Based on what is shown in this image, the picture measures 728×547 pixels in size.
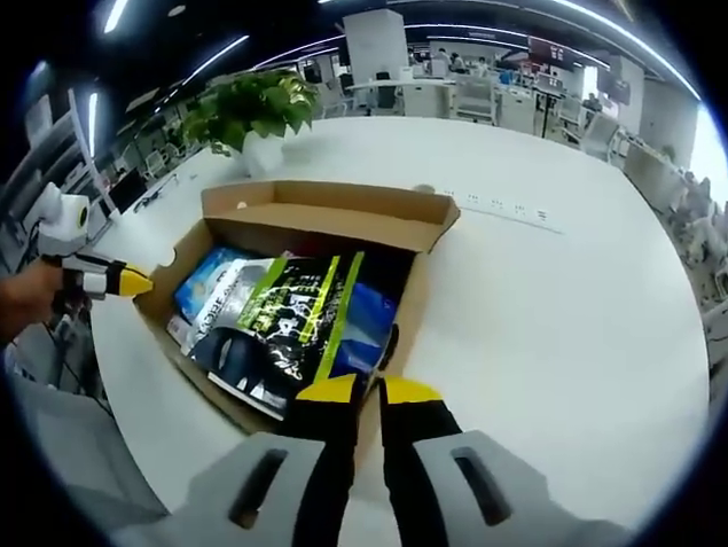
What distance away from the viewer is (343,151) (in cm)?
57.7

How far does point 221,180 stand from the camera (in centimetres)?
63.0

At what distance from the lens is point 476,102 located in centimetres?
202.7

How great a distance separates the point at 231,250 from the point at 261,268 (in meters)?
0.117

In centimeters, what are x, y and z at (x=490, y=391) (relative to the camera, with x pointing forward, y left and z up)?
(17.1, -10.9, -10.3)

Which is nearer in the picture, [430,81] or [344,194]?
[344,194]

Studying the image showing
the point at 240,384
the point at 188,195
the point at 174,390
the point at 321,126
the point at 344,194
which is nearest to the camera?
the point at 240,384

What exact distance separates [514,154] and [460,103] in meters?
2.456

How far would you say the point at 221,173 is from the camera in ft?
2.242

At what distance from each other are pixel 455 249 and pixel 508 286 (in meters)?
0.082

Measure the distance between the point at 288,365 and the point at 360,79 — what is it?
18.218 feet

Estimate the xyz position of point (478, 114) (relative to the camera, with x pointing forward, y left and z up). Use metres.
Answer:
(2.115, -1.323, 1.839)

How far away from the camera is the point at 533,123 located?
5.983 ft

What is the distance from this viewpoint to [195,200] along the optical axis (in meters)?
0.579

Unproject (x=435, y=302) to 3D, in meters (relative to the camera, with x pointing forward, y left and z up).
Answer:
(0.243, -0.074, -0.030)

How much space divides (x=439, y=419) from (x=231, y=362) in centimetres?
15.1

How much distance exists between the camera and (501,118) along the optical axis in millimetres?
1984

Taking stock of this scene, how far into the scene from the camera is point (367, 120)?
31.84 inches

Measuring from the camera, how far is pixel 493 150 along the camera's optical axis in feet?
1.646

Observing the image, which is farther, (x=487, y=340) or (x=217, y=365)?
(x=487, y=340)

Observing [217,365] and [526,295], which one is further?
[526,295]

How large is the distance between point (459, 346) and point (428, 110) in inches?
119.69

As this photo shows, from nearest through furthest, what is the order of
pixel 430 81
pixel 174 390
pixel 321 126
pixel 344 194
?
pixel 174 390 < pixel 344 194 < pixel 321 126 < pixel 430 81
